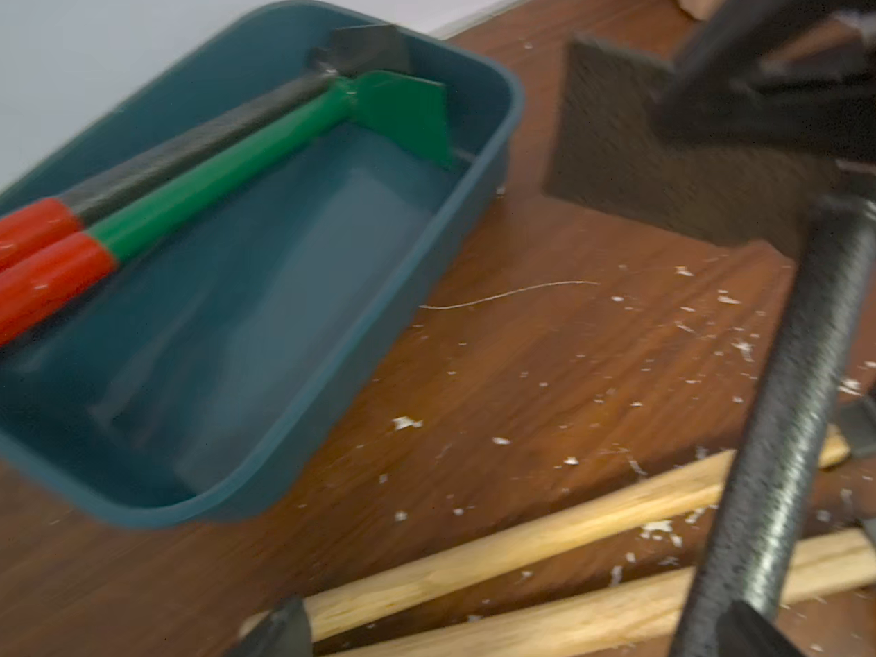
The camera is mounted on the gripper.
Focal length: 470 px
Q: Which way must you shift to be aligned with the green shaft @ (217, 175): left or right?
A: Left
Q: Up or down from the gripper's aim in the wrist cam: how far to the green shaft @ (217, 175)?
A: Up: 4.2 centimetres
Q: How far forward must the end effector still travel before its fingertips come level with the green shaft @ (217, 175)?
A: 26.6 centimetres
